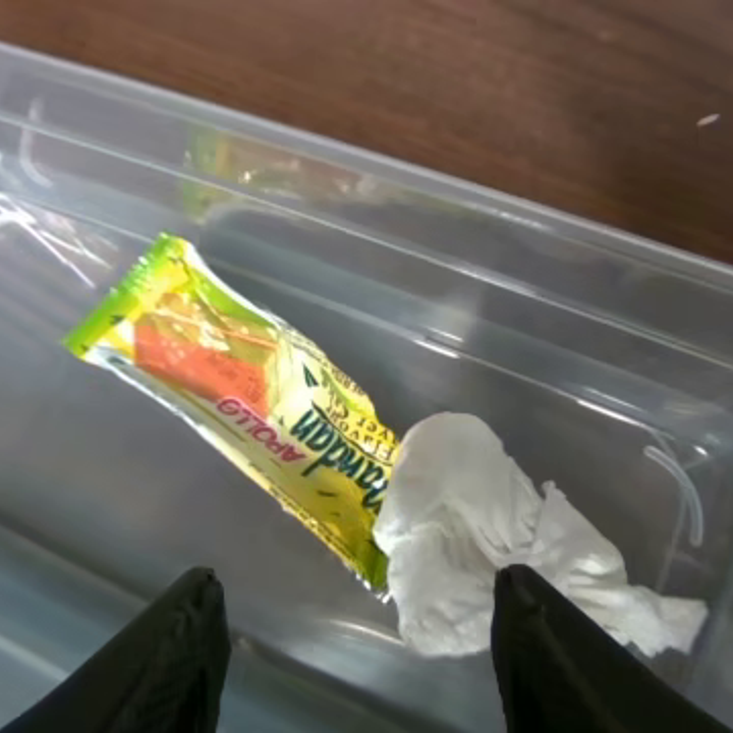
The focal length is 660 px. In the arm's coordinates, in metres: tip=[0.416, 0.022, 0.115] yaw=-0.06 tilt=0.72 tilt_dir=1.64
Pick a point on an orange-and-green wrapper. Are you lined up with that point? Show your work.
Orange-and-green wrapper: at (194, 345)
Going straight down, the gripper lands at: (381, 575)
Gap right in the picture ~ -0.061 m
Gap up in the picture ~ 0.069 m
Picture right, in the arm's axes = (cos(yaw), sin(yaw)) = (cos(-0.06), sin(-0.06)) = (0.998, -0.060)
Picture up, in the arm's axes = (-sin(yaw), cos(yaw)) = (0.060, 0.998)
Move = gap right * picture right + gap up * picture up = -0.061 * (0.998, -0.060) + 0.069 * (0.060, 0.998) = (-0.057, 0.073) m
Goal = tip + move = (0.416, 0.022) + (-0.057, 0.073) = (0.359, 0.095) m
Length of the move = sqrt((-0.057)**2 + 0.073**2) = 0.093 m
Lined up (within 0.02 m)? 0.093 >= 0.02, so no
